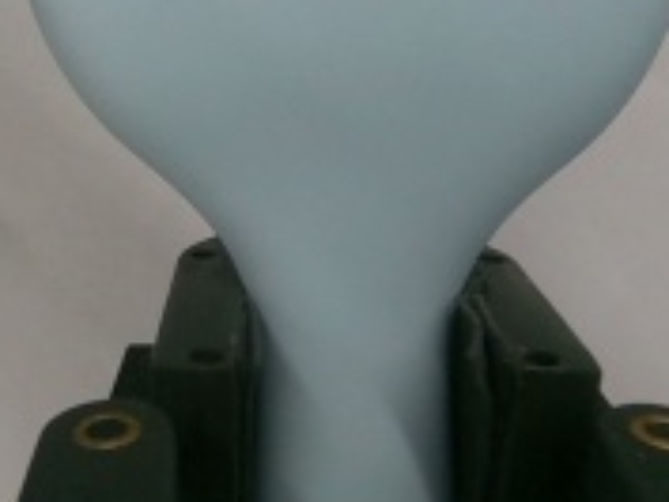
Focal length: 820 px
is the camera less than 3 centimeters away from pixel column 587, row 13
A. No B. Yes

A

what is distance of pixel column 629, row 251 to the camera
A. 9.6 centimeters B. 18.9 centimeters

B

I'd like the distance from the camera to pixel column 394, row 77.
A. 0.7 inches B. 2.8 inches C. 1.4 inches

B

